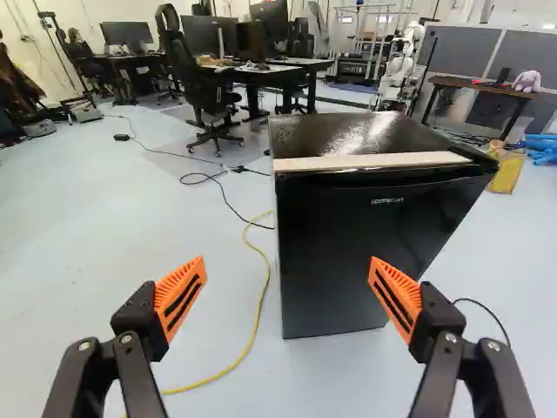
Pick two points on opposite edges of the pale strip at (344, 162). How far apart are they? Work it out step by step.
True size ≈ 42.1 cm
Opposite edges: (273, 166), (461, 156)
Size in pixels = √((461 - 273)² + (166 - 156)²) = 188 px
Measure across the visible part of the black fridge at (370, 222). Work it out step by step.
True size ≈ 45.8 cm
Opposite edges: (278, 228), (464, 216)
Size in pixels = √((464 - 278)² + (228 - 216)²) = 186 px
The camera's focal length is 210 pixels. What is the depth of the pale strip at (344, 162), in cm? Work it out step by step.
Distance = focal length × true size / size in pixels = 210 × 42.1 / 188 = 47.0 cm
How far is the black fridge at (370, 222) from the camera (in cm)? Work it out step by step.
Distance = focal length × true size / size in pixels = 210 × 45.8 / 186 = 51.7 cm
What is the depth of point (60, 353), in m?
0.832
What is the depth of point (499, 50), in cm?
228.9
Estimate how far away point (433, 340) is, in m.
0.107
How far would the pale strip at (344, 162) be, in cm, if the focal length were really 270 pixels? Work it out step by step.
Distance = focal length × true size / size in pixels = 270 × 42.1 / 188 = 60.5 cm
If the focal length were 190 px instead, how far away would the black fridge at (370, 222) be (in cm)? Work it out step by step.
Distance = focal length × true size / size in pixels = 190 × 45.8 / 186 = 46.8 cm
